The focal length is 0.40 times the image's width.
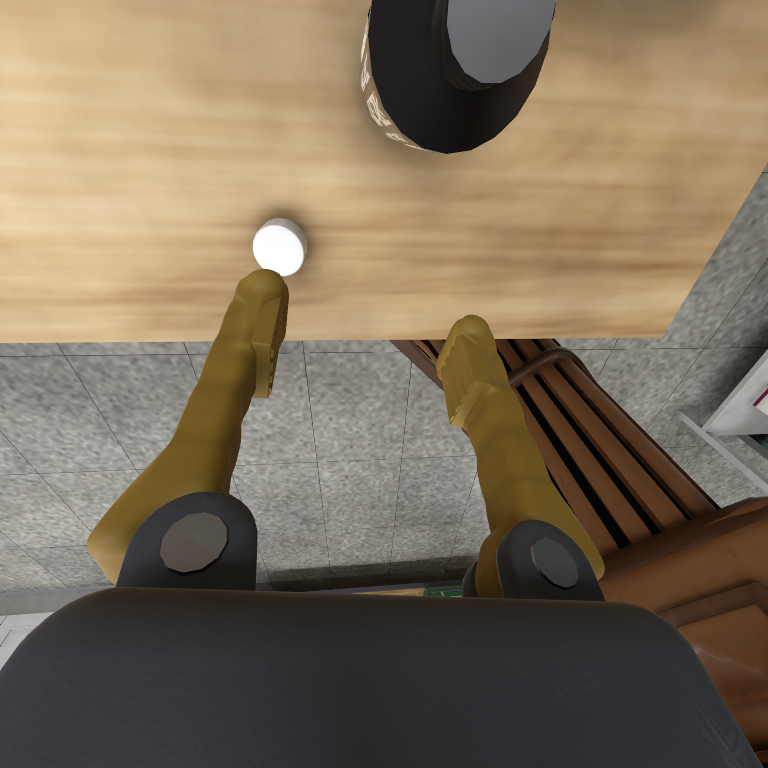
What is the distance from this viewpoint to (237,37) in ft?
0.545

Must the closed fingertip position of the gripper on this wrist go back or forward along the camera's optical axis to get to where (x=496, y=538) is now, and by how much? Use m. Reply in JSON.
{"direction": "back", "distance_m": 0.060}

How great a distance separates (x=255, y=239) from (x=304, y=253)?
30 mm

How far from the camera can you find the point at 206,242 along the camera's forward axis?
0.724ft

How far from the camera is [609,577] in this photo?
0.363 meters

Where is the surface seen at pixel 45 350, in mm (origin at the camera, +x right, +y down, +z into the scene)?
(-1136, -112, 1128)

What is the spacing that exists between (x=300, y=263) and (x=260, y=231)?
1.12 inches

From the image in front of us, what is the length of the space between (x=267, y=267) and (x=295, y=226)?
1.24 inches

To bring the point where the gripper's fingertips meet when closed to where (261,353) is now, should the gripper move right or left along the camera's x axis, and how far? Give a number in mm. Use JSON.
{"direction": "left", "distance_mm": 29}

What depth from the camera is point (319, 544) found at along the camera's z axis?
2.024 m

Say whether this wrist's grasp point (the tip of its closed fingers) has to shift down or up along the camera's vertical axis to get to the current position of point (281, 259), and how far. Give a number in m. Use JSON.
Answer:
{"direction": "up", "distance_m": 0.056}

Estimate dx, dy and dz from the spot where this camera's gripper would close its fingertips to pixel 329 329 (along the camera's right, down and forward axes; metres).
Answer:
(-0.037, -0.021, 0.132)

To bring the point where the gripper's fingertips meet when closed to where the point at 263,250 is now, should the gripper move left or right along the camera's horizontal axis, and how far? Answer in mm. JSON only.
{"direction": "left", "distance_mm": 69}

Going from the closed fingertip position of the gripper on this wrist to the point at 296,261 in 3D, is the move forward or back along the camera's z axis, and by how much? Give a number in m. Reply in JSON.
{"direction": "forward", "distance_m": 0.080}

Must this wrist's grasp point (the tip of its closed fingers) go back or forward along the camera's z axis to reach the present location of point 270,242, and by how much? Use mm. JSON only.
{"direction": "forward", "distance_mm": 72}

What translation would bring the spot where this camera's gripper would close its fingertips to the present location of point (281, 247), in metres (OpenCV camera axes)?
(-0.058, -0.062, 0.074)

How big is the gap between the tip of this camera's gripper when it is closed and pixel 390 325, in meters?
0.138

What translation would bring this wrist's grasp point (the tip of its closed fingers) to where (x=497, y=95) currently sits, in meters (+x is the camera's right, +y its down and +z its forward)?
(0.039, -0.063, -0.034)

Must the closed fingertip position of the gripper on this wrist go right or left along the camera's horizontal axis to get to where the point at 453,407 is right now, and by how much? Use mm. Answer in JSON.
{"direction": "right", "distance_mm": 31}

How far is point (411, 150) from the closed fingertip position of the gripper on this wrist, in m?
0.136
